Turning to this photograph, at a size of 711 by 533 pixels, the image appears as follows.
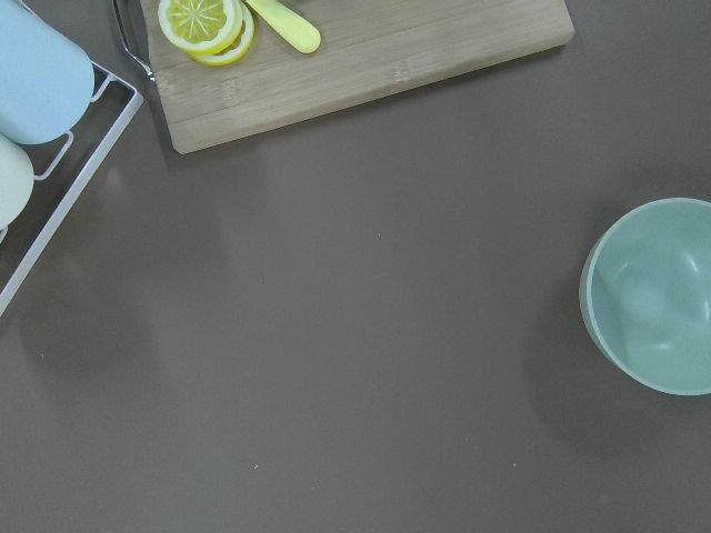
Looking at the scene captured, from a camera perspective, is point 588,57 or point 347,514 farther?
point 588,57

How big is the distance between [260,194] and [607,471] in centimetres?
34.0

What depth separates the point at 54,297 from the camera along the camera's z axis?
1.295 ft

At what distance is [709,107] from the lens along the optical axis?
41.7 cm

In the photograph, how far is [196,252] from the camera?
400 mm

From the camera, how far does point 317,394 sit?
1.288 ft

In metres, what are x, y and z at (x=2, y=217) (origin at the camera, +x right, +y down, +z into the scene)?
(-0.212, -0.031, 0.308)

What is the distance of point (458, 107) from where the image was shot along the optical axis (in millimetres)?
413

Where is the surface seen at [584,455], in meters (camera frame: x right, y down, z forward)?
(0.174, 0.142, 0.393)

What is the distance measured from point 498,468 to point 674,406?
14.6cm

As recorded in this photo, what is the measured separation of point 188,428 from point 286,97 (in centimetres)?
26.1

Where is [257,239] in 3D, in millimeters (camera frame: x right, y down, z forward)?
(-77, -24, 401)

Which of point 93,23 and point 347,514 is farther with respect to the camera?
point 93,23

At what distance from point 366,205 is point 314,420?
0.169 meters

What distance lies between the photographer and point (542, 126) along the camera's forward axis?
1.356ft

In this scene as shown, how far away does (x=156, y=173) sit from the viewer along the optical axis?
15.91 inches

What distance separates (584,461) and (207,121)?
0.386 metres

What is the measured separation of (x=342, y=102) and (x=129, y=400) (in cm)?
27.8

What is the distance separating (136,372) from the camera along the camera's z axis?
1.283 ft

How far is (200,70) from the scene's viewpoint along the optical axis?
39.4 centimetres

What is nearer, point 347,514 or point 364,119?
point 347,514
